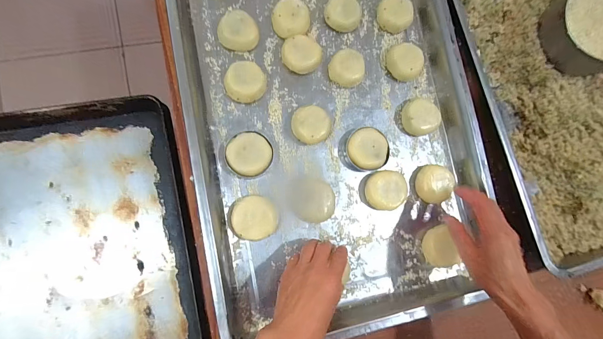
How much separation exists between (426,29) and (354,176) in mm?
263

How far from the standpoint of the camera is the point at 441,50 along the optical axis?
450 mm

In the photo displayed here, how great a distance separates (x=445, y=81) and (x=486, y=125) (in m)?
0.089

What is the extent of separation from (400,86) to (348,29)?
0.120 meters

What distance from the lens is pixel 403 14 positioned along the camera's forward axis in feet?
1.522

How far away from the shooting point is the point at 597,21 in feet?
1.372

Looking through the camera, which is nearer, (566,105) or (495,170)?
(495,170)

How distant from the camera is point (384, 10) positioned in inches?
18.44

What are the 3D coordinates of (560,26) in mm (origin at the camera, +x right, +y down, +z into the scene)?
(395, -219, 448)

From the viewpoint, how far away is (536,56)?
0.462 meters

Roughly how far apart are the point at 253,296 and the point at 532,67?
0.546 metres

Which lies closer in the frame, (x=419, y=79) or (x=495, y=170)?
(x=495, y=170)

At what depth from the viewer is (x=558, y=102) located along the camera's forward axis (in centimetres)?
46.7

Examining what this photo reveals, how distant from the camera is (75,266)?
50.7cm

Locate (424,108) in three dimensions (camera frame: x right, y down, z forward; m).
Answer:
(0.182, -0.090, 0.436)

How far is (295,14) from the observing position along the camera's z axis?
1.409ft

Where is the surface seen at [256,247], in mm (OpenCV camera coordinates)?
(-61, 105, 398)

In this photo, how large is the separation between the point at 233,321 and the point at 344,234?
0.183m

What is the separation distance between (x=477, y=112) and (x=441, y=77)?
0.249 ft

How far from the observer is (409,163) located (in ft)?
1.462

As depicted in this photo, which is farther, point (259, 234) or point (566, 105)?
point (566, 105)
